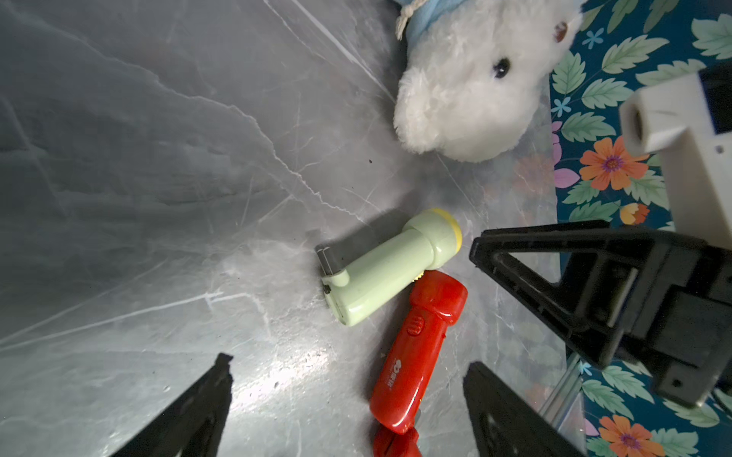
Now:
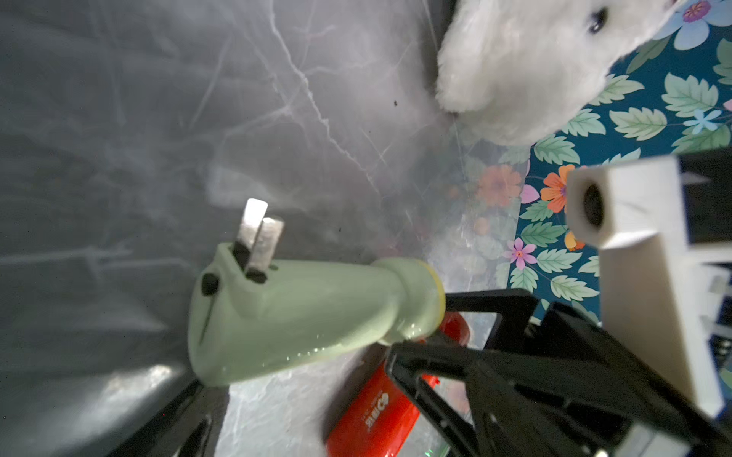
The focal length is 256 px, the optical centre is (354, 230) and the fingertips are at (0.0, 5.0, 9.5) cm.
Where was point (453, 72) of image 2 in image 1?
[406, 130]
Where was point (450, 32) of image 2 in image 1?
[397, 105]
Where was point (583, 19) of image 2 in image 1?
[489, 72]
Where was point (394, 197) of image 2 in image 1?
[384, 225]
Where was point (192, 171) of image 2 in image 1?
[245, 246]
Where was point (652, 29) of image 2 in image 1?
[551, 59]
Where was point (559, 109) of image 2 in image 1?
[496, 132]
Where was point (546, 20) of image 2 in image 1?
[461, 80]
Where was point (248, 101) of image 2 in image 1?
[268, 200]
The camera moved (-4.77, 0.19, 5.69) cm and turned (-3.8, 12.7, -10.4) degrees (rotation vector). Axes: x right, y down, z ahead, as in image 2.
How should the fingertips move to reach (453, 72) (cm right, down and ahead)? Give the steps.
Same point in image 1: (406, 130)
Lens distortion: small
Without the rotation = (406, 130) rotated by (3.8, -12.7, 10.4) degrees = (368, 119)
Disparity in x = 368 − 453 = -85 px
Pixels from centre = 368 − 354 = 14 px
Depth = (focal length × move right − pixels from centre × move ahead) ÷ disparity = (256 × (-4.77) − 14 × 5.69) ÷ (-85) = (-1221.12 − 79.66) ÷ (-85) = -1300.78 ÷ (-85) = 15.3 cm
Right of the camera ≈ 6.0 cm
Down from the camera ≈ -8.8 cm
Offset = (right, down, depth) − fingertips = (6.0, -8.8, 15.3) − (0.0, 5.0, 9.5) = (6.0, -13.8, 5.8) cm
If I closed now, would that point be between the fingertips? no
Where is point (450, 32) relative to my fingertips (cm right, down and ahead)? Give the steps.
Same point in image 1: (397, 105)
Lens distortion: small
Without the rotation = (397, 105) rotated by (3.8, -12.7, 10.4) degrees = (364, 91)
Disparity in x = 364 − 450 = -86 px
Pixels from centre = 364 − 354 = 10 px
Depth = (focal length × move right − pixels from centre × move ahead) ÷ disparity = (256 × (-4.77) − 10 × 5.69) ÷ (-86) = (-1221.12 − 56.9) ÷ (-86) = -1278.02 ÷ (-86) = 14.9 cm
Right of the camera ≈ 5.6 cm
Down from the camera ≈ -10.8 cm
Offset = (right, down, depth) − fingertips = (5.6, -10.8, 14.9) − (0.0, 5.0, 9.5) = (5.6, -15.8, 5.4) cm
If I closed now, would that point be between the fingertips? no
